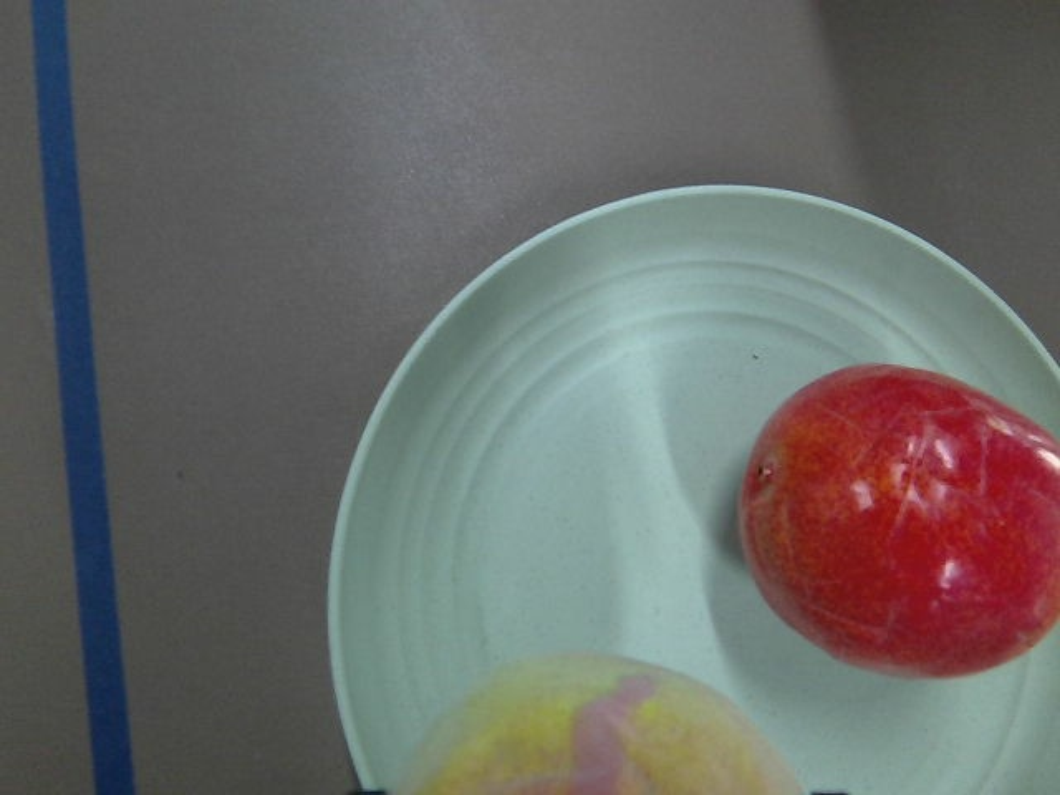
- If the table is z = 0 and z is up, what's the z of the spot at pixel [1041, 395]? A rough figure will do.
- 1 in.
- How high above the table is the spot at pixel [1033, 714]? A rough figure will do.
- 1 in.
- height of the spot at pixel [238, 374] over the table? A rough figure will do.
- 0 in.
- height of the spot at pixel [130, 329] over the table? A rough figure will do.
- 0 in.
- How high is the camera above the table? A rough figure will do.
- 9 in.
